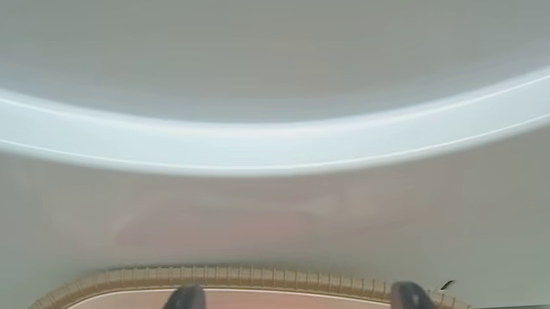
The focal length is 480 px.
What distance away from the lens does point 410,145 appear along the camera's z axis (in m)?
0.17

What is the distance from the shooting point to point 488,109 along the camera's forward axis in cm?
16.8

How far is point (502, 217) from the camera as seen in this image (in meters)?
0.21

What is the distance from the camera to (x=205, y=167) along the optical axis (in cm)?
17.6

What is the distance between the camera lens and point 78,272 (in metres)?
0.24

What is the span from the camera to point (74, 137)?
17.3cm

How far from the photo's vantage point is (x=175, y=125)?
0.18 m

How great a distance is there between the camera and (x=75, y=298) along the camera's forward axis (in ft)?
0.73
